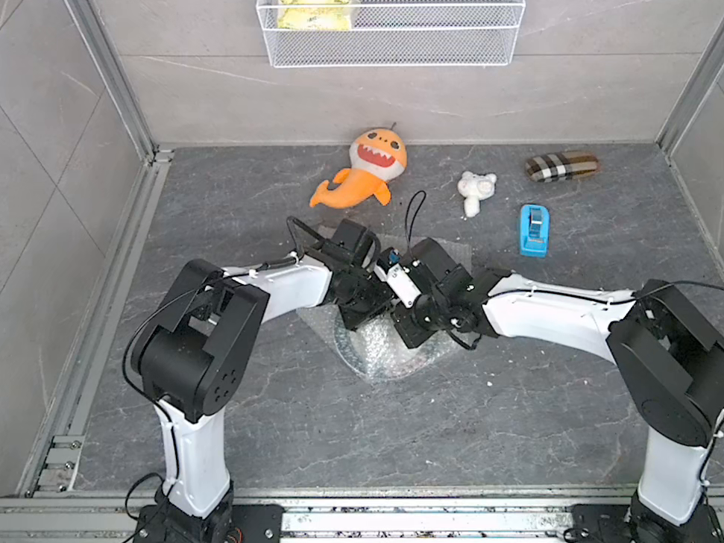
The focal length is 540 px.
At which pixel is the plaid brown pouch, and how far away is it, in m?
(555, 167), 1.143 m
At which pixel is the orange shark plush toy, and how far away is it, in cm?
(377, 154), 109.5 cm
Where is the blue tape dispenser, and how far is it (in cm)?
(535, 217), 104.2 cm
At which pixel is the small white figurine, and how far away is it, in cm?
(473, 188), 110.9 cm
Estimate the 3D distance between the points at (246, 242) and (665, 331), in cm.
75.2
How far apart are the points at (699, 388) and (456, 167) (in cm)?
75.0
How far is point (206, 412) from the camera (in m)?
0.506
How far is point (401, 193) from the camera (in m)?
1.139
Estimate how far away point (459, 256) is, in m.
1.030
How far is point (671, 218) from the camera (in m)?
1.104
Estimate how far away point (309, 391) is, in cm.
88.5
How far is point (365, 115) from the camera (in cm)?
120.3
